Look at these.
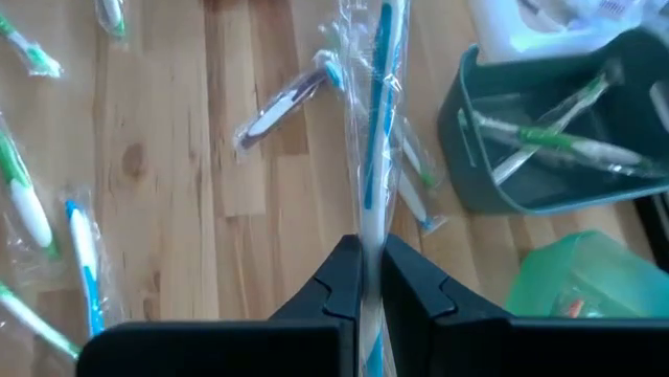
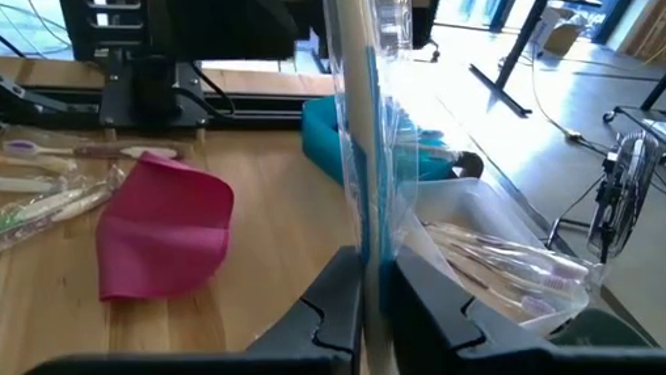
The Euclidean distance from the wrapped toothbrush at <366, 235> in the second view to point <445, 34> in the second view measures 430.5 centimeters.
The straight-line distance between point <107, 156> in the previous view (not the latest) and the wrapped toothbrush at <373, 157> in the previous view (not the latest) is 28.2 centimeters.
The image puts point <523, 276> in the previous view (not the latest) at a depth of 30.2 centimeters.
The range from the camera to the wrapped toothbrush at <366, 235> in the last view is 9.4 centimeters.
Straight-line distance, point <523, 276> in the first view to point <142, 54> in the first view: 40.6 centimeters.
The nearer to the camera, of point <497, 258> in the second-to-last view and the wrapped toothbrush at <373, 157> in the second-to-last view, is the wrapped toothbrush at <373, 157> in the second-to-last view.
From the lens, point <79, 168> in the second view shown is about 46.0 centimeters away.
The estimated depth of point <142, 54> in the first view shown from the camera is 31.6 centimeters.
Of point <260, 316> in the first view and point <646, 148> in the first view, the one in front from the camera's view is point <260, 316> in the first view.
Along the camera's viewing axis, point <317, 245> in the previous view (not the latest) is 29.1 centimeters out.
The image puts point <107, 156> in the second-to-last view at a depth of 28.8 centimeters.
